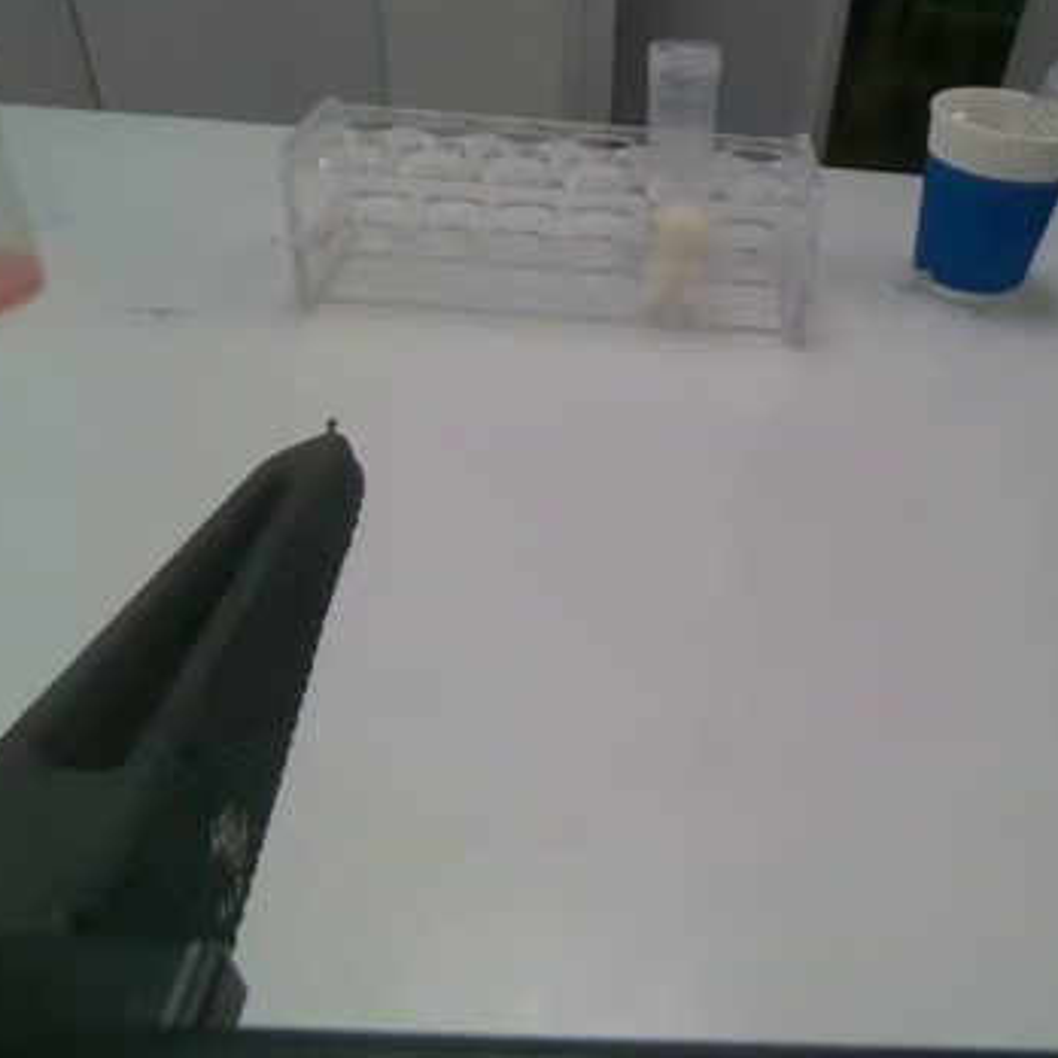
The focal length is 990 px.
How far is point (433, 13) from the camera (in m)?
1.17
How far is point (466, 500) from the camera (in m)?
0.36
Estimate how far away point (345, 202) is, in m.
0.48
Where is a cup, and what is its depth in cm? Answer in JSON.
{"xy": [995, 171], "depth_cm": 46.1}
